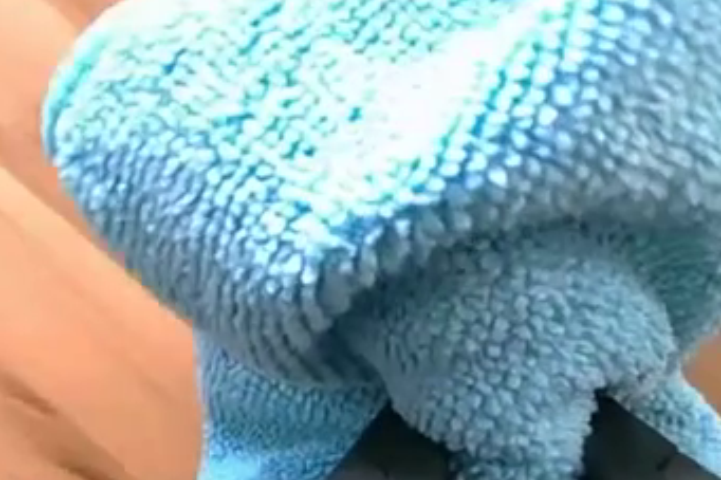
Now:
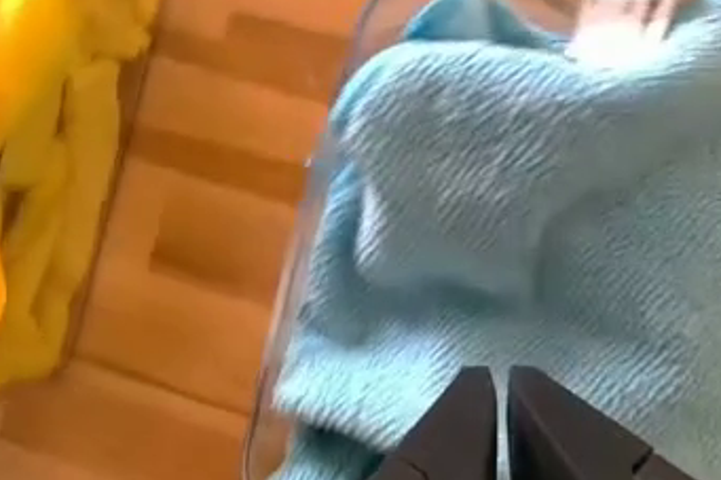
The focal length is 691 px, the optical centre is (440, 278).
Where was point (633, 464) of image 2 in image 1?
on the gripper
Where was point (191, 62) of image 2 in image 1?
out of view
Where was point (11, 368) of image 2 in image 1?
out of view
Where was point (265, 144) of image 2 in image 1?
out of view
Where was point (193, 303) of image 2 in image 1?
out of view
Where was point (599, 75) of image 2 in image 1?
moved
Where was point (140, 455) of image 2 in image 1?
out of view
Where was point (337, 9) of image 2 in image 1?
out of view
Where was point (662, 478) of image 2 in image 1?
on the gripper
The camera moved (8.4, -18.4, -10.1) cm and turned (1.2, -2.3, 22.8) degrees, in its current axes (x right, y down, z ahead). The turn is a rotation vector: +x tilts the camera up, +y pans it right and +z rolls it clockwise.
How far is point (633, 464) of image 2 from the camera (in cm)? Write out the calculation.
Same point in image 1: it moves with the camera, so can't triangulate
Estimated depth ≈ 7.2 cm
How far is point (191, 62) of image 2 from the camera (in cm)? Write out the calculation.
Same point in image 1: out of view, so can't triangulate
Estimated depth ≈ 28.5 cm
